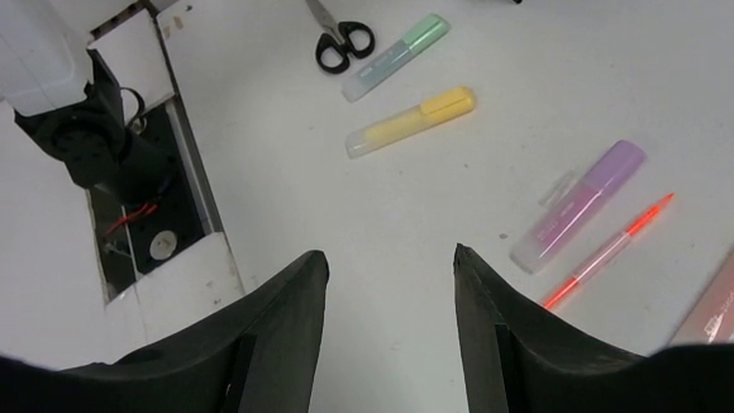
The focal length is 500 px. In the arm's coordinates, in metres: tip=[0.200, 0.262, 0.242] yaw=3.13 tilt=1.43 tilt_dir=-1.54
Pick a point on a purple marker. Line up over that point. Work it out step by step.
Purple marker: at (566, 217)
Spot straight below the gripper: (495, 388)
Offset right in the picture: about 0.063 m
Offset up in the picture: about 0.107 m
Picture right, in the arm's axes = (cos(yaw), sin(yaw)) = (cos(3.13), sin(3.13)) = (-1.000, 0.012)
Picture up, in the arm's axes = (-sin(yaw), cos(yaw)) = (-0.012, -1.000)
Move = offset right * picture right + offset up * picture up = 0.063 * (-1.000, 0.012) + 0.107 * (-0.012, -1.000) = (-0.064, -0.106) m
Target = tip + move = (0.200, 0.262) + (-0.064, -0.106) = (0.136, 0.156) m
Length of the move = sqrt((-0.064)^2 + (-0.106)^2) = 0.124 m
Already lined up (within 0.02 m)? 0.124 >= 0.02, so no
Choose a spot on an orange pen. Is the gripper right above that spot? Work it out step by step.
Orange pen: at (623, 238)
Spot straight below the gripper: (495, 388)
Offset right in the picture: about 0.098 m
Offset up in the picture: about 0.089 m
Picture right, in the arm's axes = (cos(yaw), sin(yaw)) = (cos(3.13), sin(3.13)) = (-1.000, 0.012)
Picture up, in the arm's axes = (-sin(yaw), cos(yaw)) = (-0.012, -1.000)
Move = offset right * picture right + offset up * picture up = 0.098 * (-1.000, 0.012) + 0.089 * (-0.012, -1.000) = (-0.099, -0.088) m
Target = tip + move = (0.200, 0.262) + (-0.099, -0.088) = (0.101, 0.174) m
Length of the move = sqrt((-0.099)^2 + (-0.088)^2) = 0.132 m
Lined up (within 0.02 m)? 0.132 >= 0.02, so no
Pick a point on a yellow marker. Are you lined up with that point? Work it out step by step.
Yellow marker: at (457, 101)
Spot straight below the gripper: (495, 388)
Offset right in the picture: about -0.007 m
Offset up in the picture: about 0.227 m
Picture right, in the arm's axes = (cos(yaw), sin(yaw)) = (cos(3.13), sin(3.13)) = (-1.000, 0.012)
Picture up, in the arm's axes = (-sin(yaw), cos(yaw)) = (-0.012, -1.000)
Move = offset right * picture right + offset up * picture up = -0.007 * (-1.000, 0.012) + 0.227 * (-0.012, -1.000) = (0.004, -0.227) m
Target = tip + move = (0.200, 0.262) + (0.004, -0.227) = (0.204, 0.035) m
Length of the move = sqrt(0.004^2 + (-0.227)^2) = 0.227 m
Lined up (within 0.02 m)? 0.227 >= 0.02, so no
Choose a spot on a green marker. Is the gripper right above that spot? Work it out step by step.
Green marker: at (434, 27)
Spot straight below the gripper: (495, 388)
Offset right in the picture: about -0.022 m
Offset up in the picture: about 0.324 m
Picture right, in the arm's axes = (cos(yaw), sin(yaw)) = (cos(3.13), sin(3.13)) = (-1.000, 0.012)
Picture up, in the arm's axes = (-sin(yaw), cos(yaw)) = (-0.012, -1.000)
Move = offset right * picture right + offset up * picture up = -0.022 * (-1.000, 0.012) + 0.324 * (-0.012, -1.000) = (0.018, -0.324) m
Target = tip + move = (0.200, 0.262) + (0.018, -0.324) = (0.218, -0.062) m
Length of the move = sqrt(0.018^2 + (-0.324)^2) = 0.324 m
Lined up (within 0.02 m)? 0.324 >= 0.02, so no
